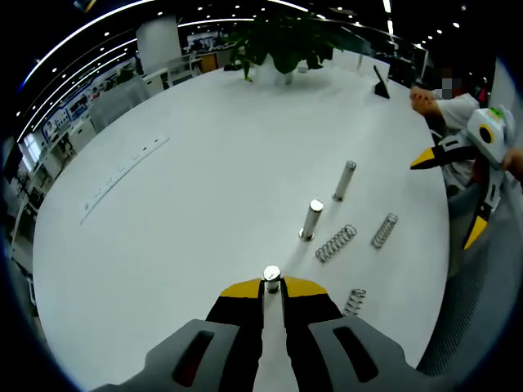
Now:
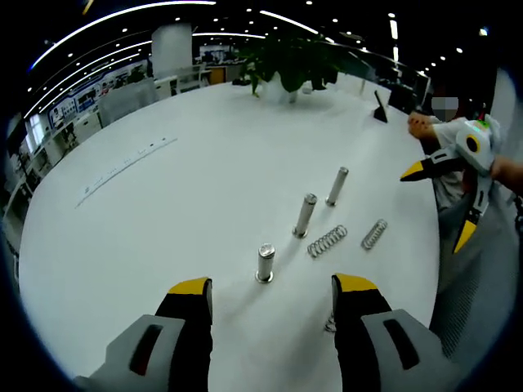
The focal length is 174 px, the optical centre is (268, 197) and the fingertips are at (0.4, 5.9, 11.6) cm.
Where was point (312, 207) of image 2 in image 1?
[318, 213]
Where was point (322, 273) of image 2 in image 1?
[331, 277]
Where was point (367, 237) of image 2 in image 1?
[377, 234]
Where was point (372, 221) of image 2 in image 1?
[381, 216]
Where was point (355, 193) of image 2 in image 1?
[363, 185]
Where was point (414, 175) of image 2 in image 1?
[425, 163]
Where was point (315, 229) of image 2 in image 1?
[322, 230]
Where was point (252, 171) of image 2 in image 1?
[251, 167]
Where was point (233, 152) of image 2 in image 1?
[230, 147]
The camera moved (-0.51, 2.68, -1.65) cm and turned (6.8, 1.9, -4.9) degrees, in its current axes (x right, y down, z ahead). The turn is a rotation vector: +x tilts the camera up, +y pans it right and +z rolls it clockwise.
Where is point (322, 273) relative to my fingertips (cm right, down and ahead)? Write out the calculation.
In image 1: (331, 277)
Lens distortion: too large to triangulate
Depth ≈ 16.6 cm
Right of the camera ≈ 5.7 cm
Down from the camera ≈ 8.0 cm
Offset = (right, down, depth) - fingertips = (5.7, 8.0, 16.6) - (0.4, 5.9, 11.6) = (5.3, 2.1, 5.0) cm
Would closing now pinch that exact spot? no
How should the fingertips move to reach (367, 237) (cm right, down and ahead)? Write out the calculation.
In image 1: (377, 234)
Lens distortion: too large to triangulate
Depth ≈ 18.7 cm
Right of the camera ≈ 12.2 cm
Down from the camera ≈ 4.9 cm
Offset = (right, down, depth) - fingertips = (12.2, 4.9, 18.7) - (0.4, 5.9, 11.6) = (11.8, -1.0, 7.1) cm
Would closing now pinch that exact spot? no
